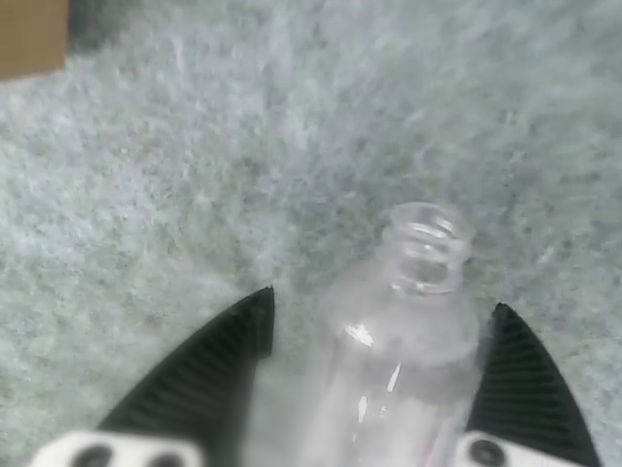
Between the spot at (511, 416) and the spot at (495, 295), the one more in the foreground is the spot at (511, 416).
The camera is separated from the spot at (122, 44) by 0.106 metres.
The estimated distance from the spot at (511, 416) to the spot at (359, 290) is 0.052 metres.
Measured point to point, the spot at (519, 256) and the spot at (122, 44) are 0.117 metres apart.
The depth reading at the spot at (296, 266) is 0.129 metres.
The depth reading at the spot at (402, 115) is 0.108 metres.
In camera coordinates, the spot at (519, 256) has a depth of 0.123 metres.
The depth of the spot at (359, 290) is 0.124 metres.
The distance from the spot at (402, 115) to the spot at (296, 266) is 0.052 metres.
